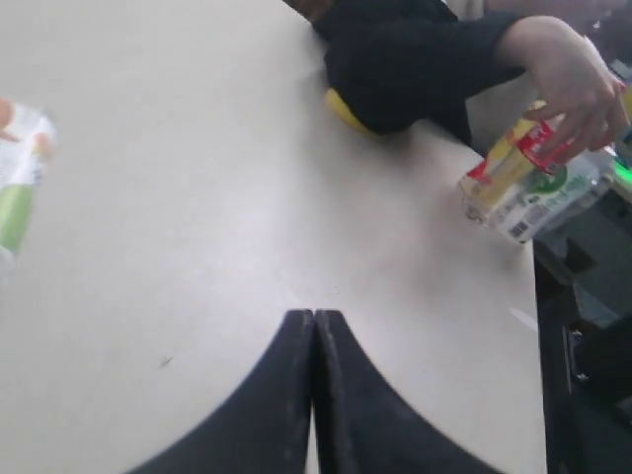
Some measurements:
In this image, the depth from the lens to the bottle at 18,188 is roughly 26 cm.
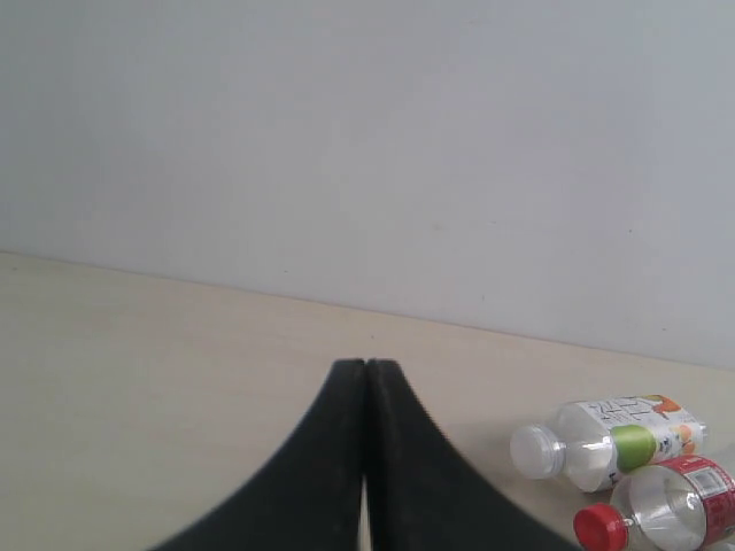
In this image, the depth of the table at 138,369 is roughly 51 cm.
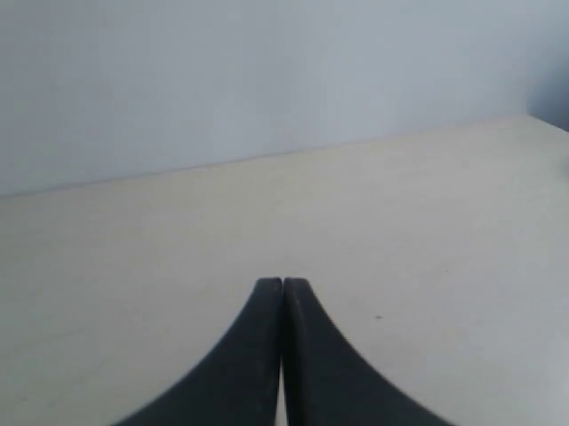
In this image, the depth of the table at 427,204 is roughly 67 cm.
